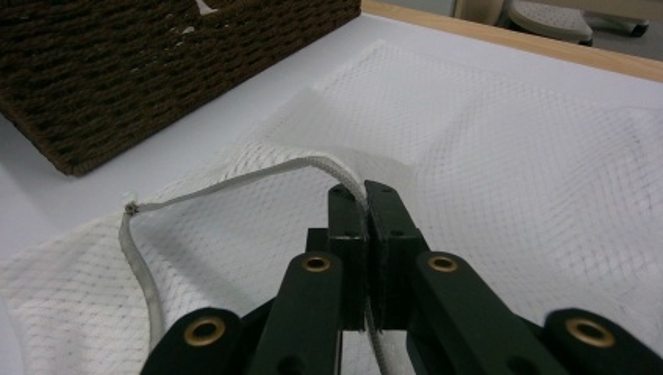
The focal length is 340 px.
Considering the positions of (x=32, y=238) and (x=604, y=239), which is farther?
(x=32, y=238)

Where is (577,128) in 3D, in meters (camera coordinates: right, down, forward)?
(0.191, -0.045, 0.261)

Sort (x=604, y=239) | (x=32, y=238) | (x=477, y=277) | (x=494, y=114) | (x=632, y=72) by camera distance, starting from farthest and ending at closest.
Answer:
(x=632, y=72) > (x=494, y=114) > (x=32, y=238) > (x=604, y=239) > (x=477, y=277)

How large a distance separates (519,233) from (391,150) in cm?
10.3

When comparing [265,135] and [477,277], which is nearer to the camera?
[477,277]

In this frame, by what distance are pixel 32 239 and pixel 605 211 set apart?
364mm

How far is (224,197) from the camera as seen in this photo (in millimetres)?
233

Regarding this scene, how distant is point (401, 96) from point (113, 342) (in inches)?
10.73

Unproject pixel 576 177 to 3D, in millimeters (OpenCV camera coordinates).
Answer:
(165, -7, 227)

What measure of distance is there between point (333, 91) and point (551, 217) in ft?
0.669

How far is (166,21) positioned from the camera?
0.255m

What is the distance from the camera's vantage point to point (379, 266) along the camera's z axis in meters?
0.079

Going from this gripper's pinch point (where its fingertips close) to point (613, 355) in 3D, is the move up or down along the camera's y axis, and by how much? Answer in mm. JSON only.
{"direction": "down", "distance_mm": 18}

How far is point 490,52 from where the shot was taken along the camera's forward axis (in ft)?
1.161

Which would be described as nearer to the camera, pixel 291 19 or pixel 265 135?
pixel 265 135

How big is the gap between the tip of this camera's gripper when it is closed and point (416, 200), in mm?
119

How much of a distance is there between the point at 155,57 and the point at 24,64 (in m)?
0.079

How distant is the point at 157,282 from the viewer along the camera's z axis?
19.3 cm

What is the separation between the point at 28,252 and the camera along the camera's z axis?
0.697 feet

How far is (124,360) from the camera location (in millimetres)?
166

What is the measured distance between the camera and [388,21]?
423 millimetres

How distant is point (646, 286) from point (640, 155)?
112 mm

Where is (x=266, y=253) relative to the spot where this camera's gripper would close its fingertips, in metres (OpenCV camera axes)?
(-0.047, 0.033, 0.089)

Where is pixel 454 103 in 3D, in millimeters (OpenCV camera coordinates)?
(107, -72, 293)

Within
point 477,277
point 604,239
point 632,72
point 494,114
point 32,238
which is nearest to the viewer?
point 477,277

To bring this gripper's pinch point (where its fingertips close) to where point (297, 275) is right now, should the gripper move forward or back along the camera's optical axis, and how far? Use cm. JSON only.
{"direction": "back", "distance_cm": 4.6}

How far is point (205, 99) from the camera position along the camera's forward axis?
0.310 m
